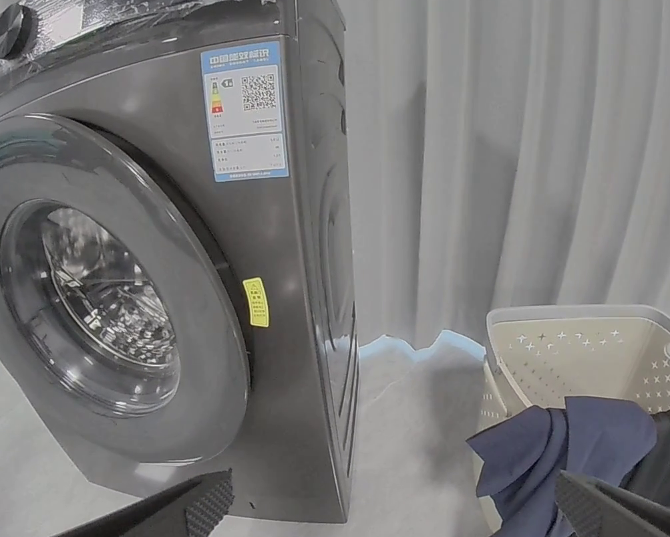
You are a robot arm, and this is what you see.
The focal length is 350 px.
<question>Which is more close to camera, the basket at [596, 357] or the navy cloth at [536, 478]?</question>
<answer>navy cloth</answer>
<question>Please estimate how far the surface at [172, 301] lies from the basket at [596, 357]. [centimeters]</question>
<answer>71.4</answer>
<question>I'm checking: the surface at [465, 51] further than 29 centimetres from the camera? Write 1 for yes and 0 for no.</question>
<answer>1</answer>
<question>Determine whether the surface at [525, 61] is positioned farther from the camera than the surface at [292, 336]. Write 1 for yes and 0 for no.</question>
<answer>1</answer>
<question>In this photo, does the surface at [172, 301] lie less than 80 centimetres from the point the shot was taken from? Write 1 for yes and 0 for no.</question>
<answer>1</answer>
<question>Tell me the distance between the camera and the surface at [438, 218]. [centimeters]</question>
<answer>86.2</answer>
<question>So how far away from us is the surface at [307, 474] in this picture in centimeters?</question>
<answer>46.9</answer>
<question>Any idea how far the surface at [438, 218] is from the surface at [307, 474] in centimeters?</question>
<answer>66.2</answer>
